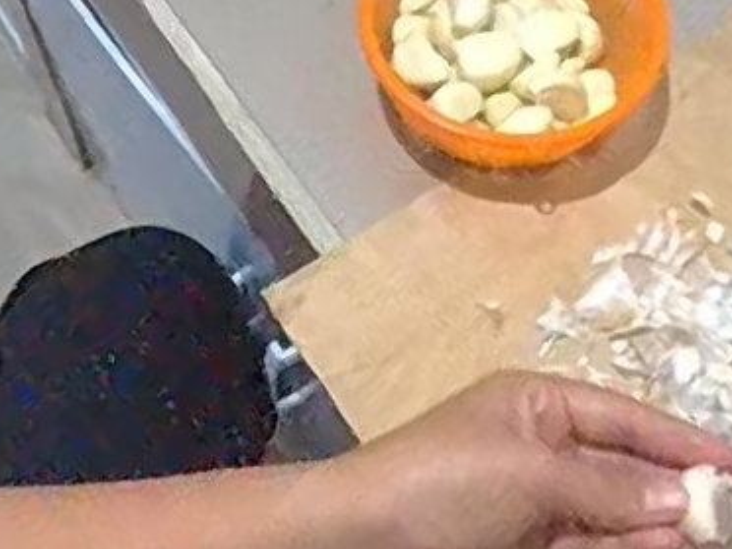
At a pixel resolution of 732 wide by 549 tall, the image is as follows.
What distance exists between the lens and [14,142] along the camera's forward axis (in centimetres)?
126.2

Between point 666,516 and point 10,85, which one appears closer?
point 666,516

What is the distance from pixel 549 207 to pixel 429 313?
77 millimetres

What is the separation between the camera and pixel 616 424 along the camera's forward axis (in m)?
0.422

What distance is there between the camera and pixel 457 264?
51.2cm

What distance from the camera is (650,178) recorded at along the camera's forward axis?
533 mm

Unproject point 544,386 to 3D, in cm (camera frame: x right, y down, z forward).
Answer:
(6.6, 4.2, 42.5)

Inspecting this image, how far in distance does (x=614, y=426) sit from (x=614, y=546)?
0.043 m

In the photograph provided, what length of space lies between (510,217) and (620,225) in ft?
0.164

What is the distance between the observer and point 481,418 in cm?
40.9

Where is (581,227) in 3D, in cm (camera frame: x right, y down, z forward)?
(9.9, -2.2, 51.9)

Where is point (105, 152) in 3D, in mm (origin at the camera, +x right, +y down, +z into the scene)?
(-291, -136, 1248)

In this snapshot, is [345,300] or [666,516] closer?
[666,516]

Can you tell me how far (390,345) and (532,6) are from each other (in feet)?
0.588

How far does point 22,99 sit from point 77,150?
0.083 m

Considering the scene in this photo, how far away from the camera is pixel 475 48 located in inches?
20.40

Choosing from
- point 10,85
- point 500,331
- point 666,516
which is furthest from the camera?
point 10,85

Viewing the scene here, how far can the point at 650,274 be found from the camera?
0.503m

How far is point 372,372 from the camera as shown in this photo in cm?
48.9

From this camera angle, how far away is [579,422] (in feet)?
1.389

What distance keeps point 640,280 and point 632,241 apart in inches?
0.89

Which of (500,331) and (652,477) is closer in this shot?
(652,477)

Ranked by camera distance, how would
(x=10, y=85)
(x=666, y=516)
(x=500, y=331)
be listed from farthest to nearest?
(x=10, y=85), (x=500, y=331), (x=666, y=516)
